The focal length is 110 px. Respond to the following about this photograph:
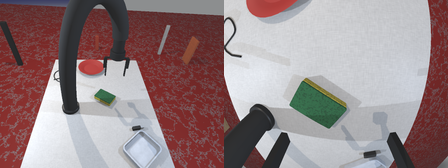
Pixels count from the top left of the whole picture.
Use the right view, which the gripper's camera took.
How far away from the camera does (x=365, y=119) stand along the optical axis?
25.4cm

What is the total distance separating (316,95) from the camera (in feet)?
0.68

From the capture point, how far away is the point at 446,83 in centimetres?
103.5

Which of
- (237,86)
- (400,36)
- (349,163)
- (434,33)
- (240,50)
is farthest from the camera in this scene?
(434,33)

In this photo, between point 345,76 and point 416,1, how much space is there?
25.1cm

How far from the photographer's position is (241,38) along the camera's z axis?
0.635 feet

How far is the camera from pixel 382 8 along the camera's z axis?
167 mm

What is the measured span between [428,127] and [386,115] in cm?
196.7

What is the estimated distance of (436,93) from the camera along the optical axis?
3.593 ft

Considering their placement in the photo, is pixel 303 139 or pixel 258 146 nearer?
pixel 303 139

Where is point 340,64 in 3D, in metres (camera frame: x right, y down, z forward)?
(0.009, -0.038, 0.212)

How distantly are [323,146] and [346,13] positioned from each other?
358 millimetres

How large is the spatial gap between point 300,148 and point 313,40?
1.094 feet

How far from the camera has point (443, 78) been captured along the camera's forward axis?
1014mm

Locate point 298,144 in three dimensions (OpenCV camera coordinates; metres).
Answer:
(-0.123, 0.196, 0.302)

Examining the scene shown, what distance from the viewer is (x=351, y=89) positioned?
0.23 meters

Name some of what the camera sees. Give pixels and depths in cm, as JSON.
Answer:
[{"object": "plug", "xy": [371, 154], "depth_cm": 28.8}, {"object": "sponge", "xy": [318, 104], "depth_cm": 21.4}]

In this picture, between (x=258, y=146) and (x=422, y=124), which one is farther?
(x=422, y=124)
